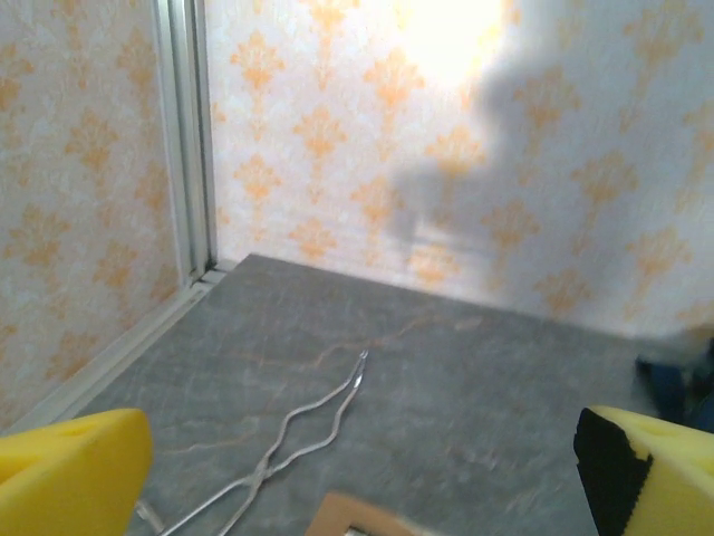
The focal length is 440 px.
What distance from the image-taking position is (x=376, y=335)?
431 millimetres

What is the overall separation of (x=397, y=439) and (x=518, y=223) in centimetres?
25.7

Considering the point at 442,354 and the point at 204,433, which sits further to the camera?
the point at 442,354

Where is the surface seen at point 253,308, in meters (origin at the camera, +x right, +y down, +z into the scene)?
(-0.100, 0.041, 0.450)

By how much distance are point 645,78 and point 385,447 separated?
1.223 feet

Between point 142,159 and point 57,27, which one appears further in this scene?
point 142,159

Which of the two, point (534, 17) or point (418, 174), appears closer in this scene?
point (534, 17)

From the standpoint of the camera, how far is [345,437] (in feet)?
1.056

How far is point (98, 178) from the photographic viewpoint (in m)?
0.392

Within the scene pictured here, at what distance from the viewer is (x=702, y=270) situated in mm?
428

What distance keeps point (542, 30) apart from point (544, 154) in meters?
0.107

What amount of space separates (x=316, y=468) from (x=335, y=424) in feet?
0.126

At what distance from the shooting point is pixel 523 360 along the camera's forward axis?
1.378ft

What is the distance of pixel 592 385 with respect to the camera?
0.395 meters

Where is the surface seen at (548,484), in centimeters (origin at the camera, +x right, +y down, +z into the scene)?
(13.7, 14.9, 30.2)

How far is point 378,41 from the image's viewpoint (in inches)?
16.17

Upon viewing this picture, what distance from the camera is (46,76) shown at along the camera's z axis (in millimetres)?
324
